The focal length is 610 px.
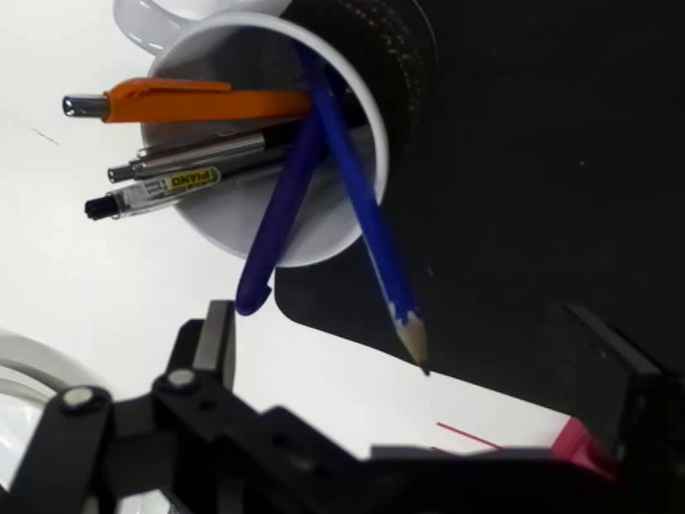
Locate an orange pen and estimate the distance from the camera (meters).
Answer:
(211, 106), 0.199 meters

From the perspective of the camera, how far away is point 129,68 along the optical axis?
319 mm

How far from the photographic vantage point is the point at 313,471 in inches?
3.36

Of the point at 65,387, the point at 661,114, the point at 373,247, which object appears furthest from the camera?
the point at 65,387

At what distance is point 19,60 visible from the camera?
0.339 metres

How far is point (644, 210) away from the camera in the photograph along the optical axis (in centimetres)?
27.5

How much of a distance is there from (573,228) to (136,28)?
0.209 meters

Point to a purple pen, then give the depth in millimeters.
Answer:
(283,206), 214 millimeters

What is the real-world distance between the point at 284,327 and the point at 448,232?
0.134 metres

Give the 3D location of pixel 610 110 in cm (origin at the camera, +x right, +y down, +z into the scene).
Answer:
(10.9, -6.0, 25.7)

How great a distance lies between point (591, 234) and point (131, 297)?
301 mm

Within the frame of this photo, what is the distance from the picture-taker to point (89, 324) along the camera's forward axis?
0.454m

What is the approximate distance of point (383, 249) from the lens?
173 mm

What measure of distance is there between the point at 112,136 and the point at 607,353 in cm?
30.1

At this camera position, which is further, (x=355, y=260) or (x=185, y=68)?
(x=355, y=260)

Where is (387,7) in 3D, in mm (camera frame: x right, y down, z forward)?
(16, -92, 223)

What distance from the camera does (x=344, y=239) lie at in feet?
0.661

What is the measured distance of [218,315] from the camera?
0.141m

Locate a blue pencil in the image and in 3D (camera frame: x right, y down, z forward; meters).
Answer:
(370,206), at (0.008, -0.015, 0.182)

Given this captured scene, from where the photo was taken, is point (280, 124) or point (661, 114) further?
point (661, 114)
